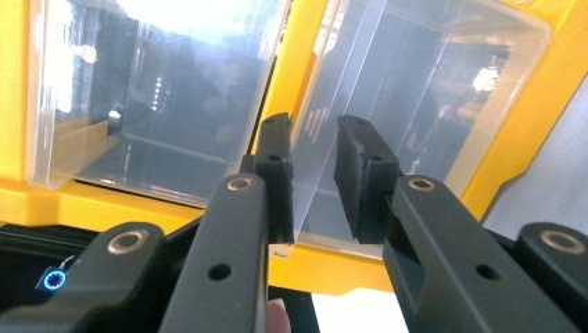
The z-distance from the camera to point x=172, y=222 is 4.8 inches.
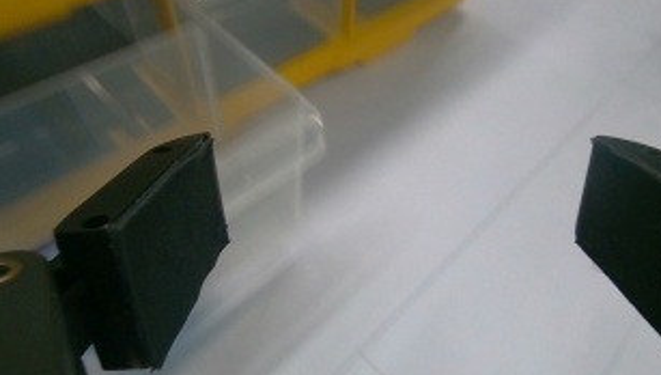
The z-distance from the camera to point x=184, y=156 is 3.6 inches.
